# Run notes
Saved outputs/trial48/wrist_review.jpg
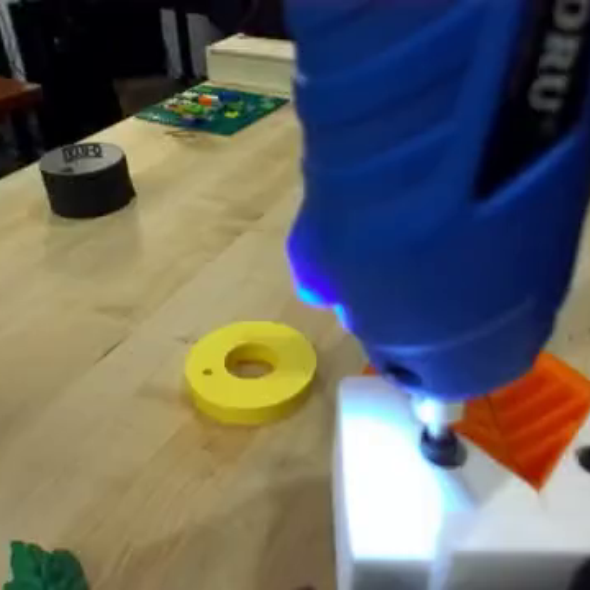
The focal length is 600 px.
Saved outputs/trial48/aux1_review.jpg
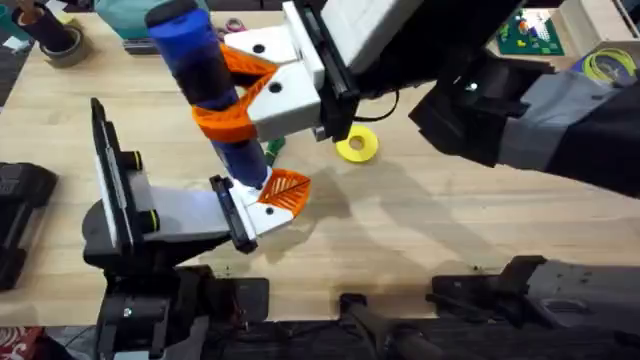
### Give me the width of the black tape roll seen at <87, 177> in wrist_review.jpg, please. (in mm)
approx. 84 millimetres

